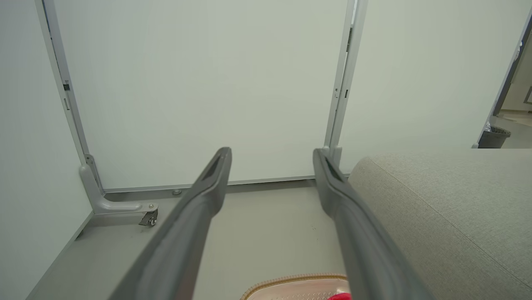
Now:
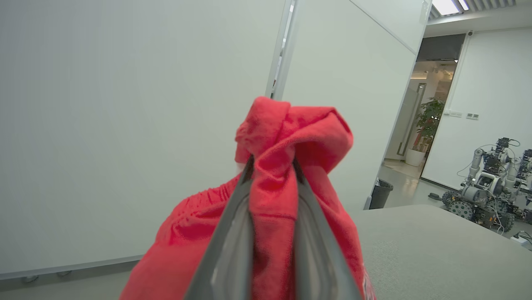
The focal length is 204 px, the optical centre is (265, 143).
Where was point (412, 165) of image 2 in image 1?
out of view
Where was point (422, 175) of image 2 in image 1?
out of view
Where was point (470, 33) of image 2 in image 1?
out of view
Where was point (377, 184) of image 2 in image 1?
[488, 130]
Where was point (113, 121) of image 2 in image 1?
[216, 71]
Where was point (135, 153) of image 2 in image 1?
[234, 97]
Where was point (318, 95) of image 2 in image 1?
[407, 22]
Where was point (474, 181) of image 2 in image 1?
out of view
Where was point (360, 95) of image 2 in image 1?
[464, 15]
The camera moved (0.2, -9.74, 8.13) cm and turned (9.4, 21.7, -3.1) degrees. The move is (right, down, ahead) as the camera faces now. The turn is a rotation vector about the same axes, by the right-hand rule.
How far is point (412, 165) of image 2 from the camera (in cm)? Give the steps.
Same point in image 1: out of view, so can't triangulate
Depth by eye ≈ 419.3 cm
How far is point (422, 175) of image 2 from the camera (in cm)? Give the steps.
Same point in image 1: out of view, so can't triangulate
Depth by eye ≈ 350.6 cm
